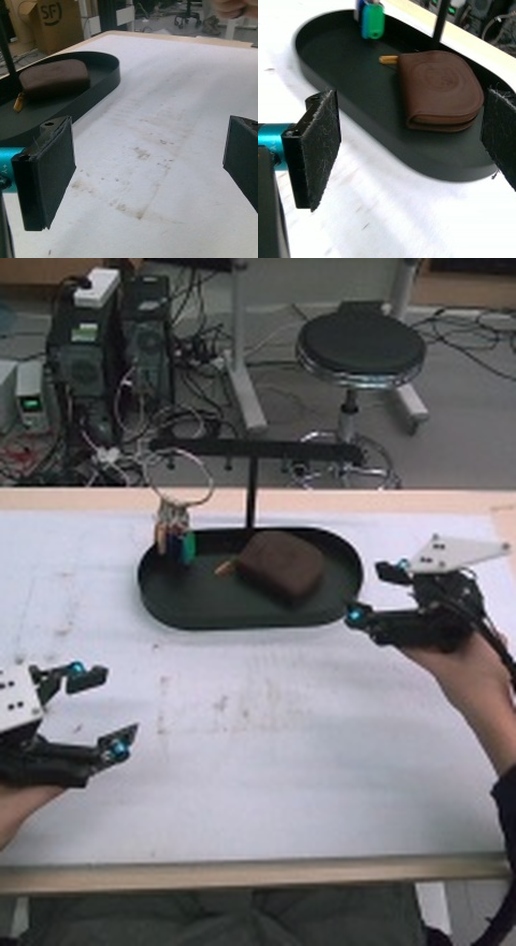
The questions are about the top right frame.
**Estimate the pouch at x=440, y=90's real width, not how big it looks in the image.
Options: 4.2 cm | 8.6 cm**
8.6 cm

